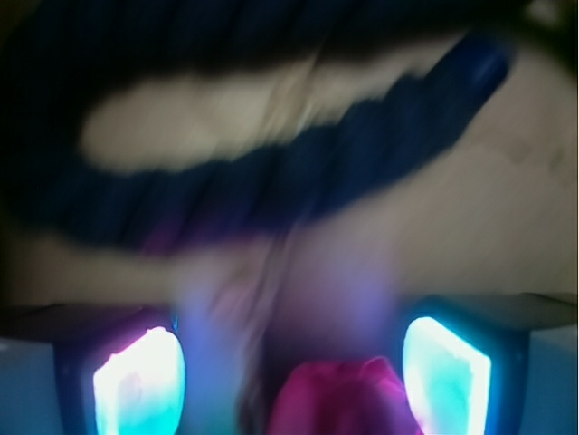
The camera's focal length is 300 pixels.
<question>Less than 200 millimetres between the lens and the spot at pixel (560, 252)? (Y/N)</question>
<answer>Y</answer>
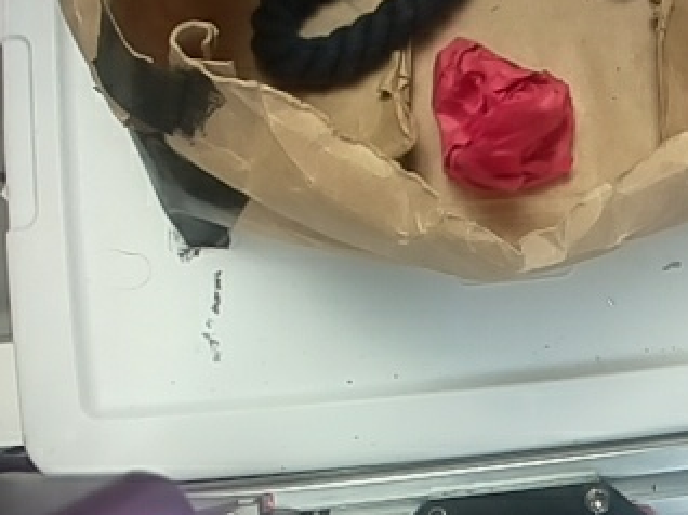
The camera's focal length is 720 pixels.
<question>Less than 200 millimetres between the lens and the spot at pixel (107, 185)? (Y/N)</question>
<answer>N</answer>
